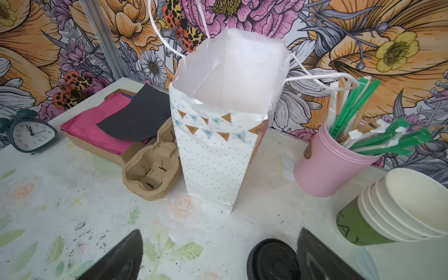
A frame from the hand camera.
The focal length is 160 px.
If the black lid near (273, 263) stays put, which way does the brown pulp cup carrier near (151, 172) go to reach it, right or left?
=> right
With respect to the picture, does the black lid near (273, 263) head down or up to reach the brown pulp cup carrier near (151, 172)?
=> up
Would a 57 cm forward shift leave the gripper's fingertips short of the brown pulp cup carrier near (151, 172)? Return a boolean.
=> false
